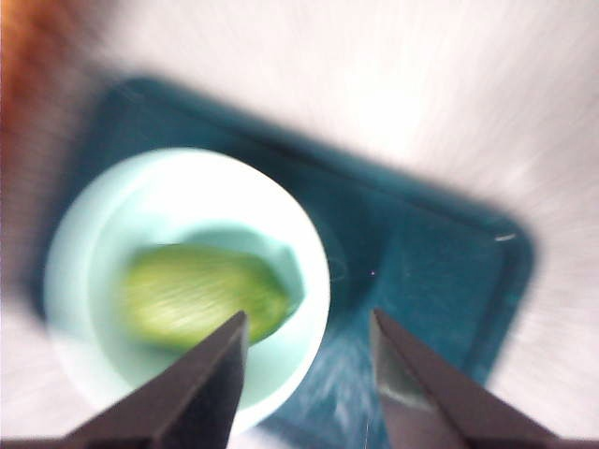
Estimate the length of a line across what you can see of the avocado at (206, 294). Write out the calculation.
True size: about 7.8 cm
Endpoints: (116, 305), (284, 285)
Size in the image = sqrt((284 - 116)^2 + (305 - 285)^2) = 169 px
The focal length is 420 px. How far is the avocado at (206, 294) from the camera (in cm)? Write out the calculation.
Distance = focal length * true size / size in the image = 420 * 7.8 / 169 = 19.4 cm
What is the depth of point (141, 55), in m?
0.250
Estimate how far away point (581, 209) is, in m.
0.215
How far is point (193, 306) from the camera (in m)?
0.182
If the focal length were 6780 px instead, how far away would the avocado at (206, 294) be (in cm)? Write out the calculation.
Distance = focal length * true size / size in the image = 6780 * 7.8 / 169 = 312.9 cm
